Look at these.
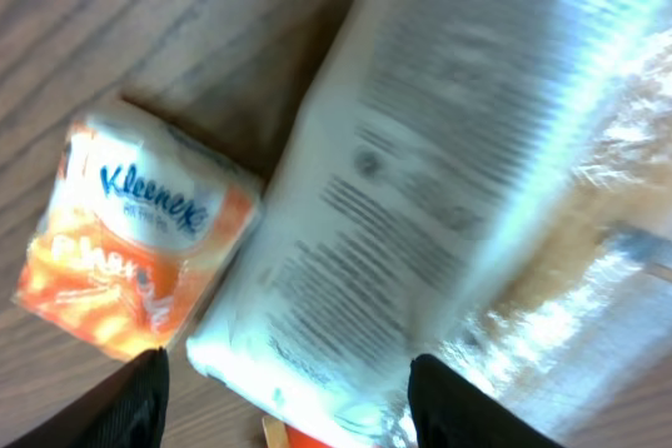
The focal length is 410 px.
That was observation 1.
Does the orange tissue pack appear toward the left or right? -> Left
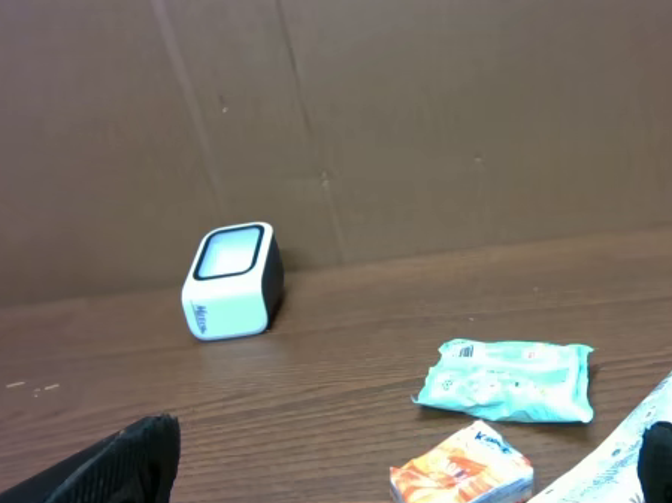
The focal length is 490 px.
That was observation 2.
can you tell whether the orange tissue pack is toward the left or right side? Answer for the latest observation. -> Right
